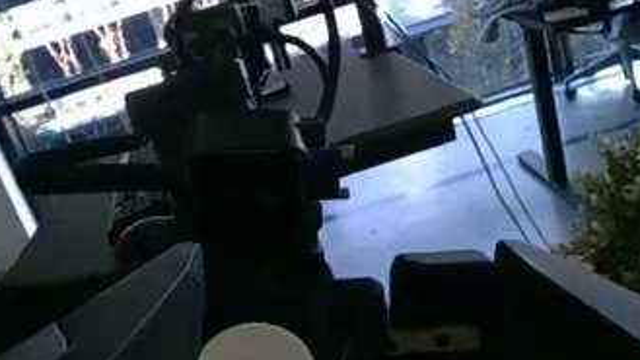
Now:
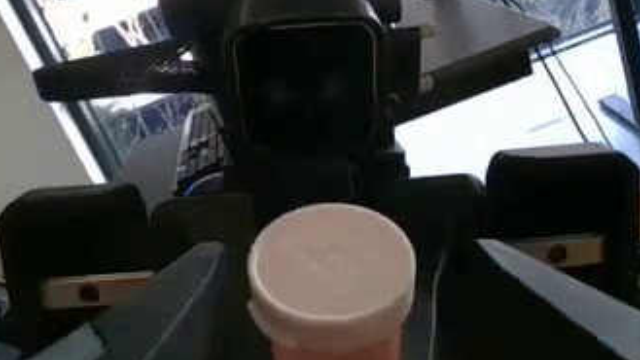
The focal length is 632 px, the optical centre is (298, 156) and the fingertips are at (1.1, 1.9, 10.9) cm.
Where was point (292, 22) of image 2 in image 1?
[237, 148]
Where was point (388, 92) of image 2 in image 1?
[314, 200]
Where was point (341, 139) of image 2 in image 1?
[275, 239]
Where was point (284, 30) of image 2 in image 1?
[231, 153]
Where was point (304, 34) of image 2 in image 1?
[246, 157]
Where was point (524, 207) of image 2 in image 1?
[418, 300]
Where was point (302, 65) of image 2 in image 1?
[245, 180]
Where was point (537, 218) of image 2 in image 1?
[428, 309]
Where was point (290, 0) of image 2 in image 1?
[236, 129]
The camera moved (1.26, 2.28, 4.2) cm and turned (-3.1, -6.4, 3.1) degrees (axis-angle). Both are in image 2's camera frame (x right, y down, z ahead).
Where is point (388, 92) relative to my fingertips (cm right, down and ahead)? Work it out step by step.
Same point in image 1: (314, 200)
Lens distortion: small
Without the rotation = (314, 200) rotated by (3.1, 6.4, -3.1) degrees = (386, 163)
Parallax in y = 163 - 92 = 71 px
Pixels from centre = 163 - 156 = 7 px
Depth = (focal length * move down - pixels from centre * move ahead) / parallax = (632 * 2.28 - 7 * 4.2) / 71 = (1440.96 - 29.4) / 71 = 1411.56 / 71 = 19.9 cm
Right of the camera = (x - centre x) * depth / focal length = (388 - 298) * 19.9 / 632 = 2.8 cm
Down from the camera = (y - centre y) * depth / focal length = (92 - 156) * 19.9 / 632 = -2.0 cm
Offset = (right, down, depth) - fingertips = (2.8, -2.0, 19.9) - (1.1, 1.9, 10.9) = (1.7, -3.9, 9.0) cm
Between the fingers? no
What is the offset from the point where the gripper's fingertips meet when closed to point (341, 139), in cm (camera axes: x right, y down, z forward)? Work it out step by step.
Same point in image 1: (275, 239)
Lens distortion: small
Without the rotation = (275, 239) rotated by (3.1, 6.4, -3.1) degrees = (349, 204)
Parallax in y = 204 - 139 = 65 px
Pixels from centre = 204 - 156 = 48 px
Depth = (focal length * move down - pixels from centre * move ahead) / parallax = (632 * 2.28 - 48 * 4.2) / 65 = (1440.96 - 201.6) / 65 = 1239.36 / 65 = 19.1 cm
Right of the camera = (x - centre x) * depth / focal length = (341 - 298) * 19.1 / 632 = 1.3 cm
Down from the camera = (y - centre y) * depth / focal length = (139 - 156) * 19.1 / 632 = -0.5 cm
Offset = (right, down, depth) - fingertips = (1.3, -0.5, 19.1) - (1.1, 1.9, 10.9) = (0.2, -2.4, 8.2) cm
Between the fingers? no
